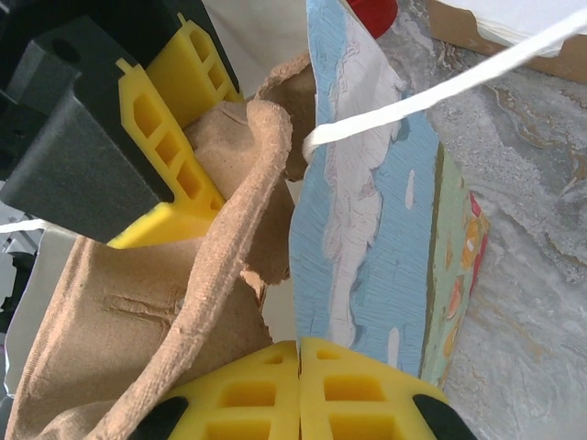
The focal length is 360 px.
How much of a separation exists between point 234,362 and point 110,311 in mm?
73

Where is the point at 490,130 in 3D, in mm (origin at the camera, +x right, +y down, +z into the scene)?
(195, -90, 355)

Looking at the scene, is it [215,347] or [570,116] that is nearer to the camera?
[215,347]

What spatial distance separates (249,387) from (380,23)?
1.567 ft

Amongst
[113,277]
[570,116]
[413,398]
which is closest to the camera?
[413,398]

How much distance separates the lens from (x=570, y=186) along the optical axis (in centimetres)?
30.8

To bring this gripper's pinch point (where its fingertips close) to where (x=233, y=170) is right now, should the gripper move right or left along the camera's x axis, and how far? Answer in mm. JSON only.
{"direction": "left", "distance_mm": 21}

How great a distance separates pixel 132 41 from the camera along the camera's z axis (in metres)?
0.12

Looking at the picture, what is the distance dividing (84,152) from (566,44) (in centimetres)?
38.7

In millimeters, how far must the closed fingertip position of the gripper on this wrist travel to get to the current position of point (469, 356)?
264

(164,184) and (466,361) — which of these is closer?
(164,184)

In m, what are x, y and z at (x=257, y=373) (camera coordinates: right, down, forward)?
(-0.008, 0.031, 0.073)

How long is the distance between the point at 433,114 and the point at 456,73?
0.177 ft

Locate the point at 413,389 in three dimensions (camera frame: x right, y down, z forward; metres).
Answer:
(0.021, 0.031, 0.064)

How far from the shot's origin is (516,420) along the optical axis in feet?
0.89

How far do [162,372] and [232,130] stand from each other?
0.265 ft

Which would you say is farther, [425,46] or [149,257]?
[425,46]

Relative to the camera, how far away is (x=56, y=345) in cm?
11.9

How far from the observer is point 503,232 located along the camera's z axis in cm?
31.9

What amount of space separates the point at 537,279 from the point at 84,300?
0.33 m

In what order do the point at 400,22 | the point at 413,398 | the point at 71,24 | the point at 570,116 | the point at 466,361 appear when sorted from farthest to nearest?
the point at 400,22 → the point at 570,116 → the point at 466,361 → the point at 71,24 → the point at 413,398

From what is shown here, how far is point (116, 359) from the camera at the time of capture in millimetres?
125

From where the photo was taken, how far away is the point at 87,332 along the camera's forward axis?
0.403 feet

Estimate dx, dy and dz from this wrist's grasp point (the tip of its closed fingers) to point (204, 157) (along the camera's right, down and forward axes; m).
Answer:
(-0.030, -0.056, 0.023)

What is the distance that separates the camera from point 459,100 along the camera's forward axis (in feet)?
1.25

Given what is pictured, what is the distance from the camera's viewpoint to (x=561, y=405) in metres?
0.26

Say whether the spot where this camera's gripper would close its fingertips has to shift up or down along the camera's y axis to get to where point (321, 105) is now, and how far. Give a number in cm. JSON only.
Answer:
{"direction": "up", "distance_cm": 6.9}
